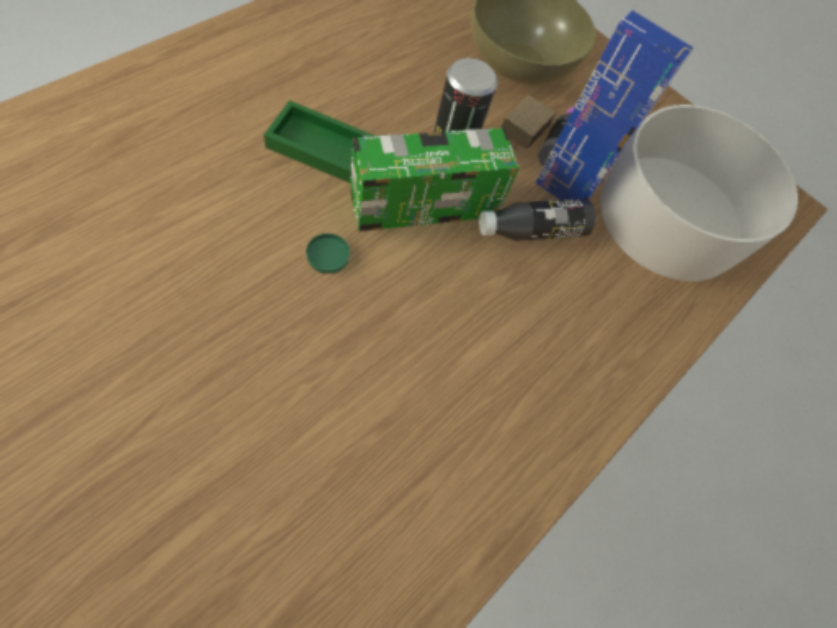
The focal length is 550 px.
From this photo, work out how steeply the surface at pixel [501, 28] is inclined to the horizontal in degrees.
About 38 degrees
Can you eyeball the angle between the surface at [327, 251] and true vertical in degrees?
About 90 degrees
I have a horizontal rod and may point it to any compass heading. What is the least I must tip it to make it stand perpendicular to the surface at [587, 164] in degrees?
About 0 degrees
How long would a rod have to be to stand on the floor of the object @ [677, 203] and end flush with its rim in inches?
About 3.9 inches
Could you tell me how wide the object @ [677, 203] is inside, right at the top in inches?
About 8.5 inches
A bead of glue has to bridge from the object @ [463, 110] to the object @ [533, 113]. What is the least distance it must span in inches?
About 1.8 inches
